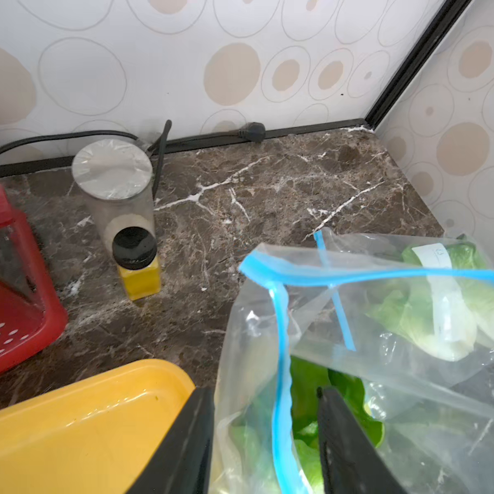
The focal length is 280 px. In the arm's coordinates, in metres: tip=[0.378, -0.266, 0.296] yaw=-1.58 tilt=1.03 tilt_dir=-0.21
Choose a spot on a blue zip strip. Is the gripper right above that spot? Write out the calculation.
Blue zip strip: at (318, 234)
Spot straight below the gripper: (193, 414)
Error right in the picture ≈ 0.175 m
Error up in the picture ≈ 0.247 m
Picture right, in the arm's axes = (cos(yaw), sin(yaw)) = (cos(-1.58), sin(-1.58)) = (-0.009, -1.000)
Picture up, in the arm's axes = (-sin(yaw), cos(yaw)) = (1.000, -0.009)
Move = error right × picture right + error up × picture up = 0.175 × (-0.009, -1.000) + 0.247 × (1.000, -0.009) = (0.245, -0.177) m
New position = tip + move = (0.378, -0.266) + (0.245, -0.177) = (0.623, -0.443) m
Length of the move = √(0.245² + (-0.177)²) = 0.302 m
Lined up (within 0.02 m)? 0.302 ≥ 0.02, so no
